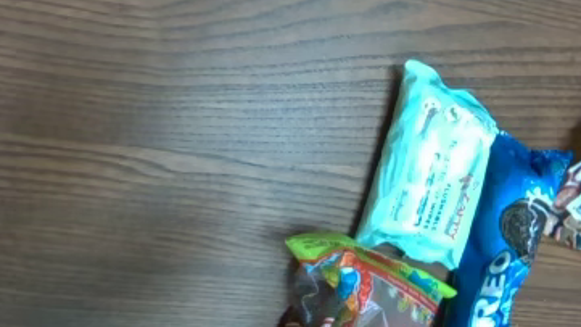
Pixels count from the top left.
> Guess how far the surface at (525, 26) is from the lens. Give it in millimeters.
390
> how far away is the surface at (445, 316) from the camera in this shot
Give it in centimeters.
37.9
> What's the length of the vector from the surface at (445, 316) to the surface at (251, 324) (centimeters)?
14.1
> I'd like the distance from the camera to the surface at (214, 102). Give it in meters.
0.341
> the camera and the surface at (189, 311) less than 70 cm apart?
Yes
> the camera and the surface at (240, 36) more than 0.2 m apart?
Yes
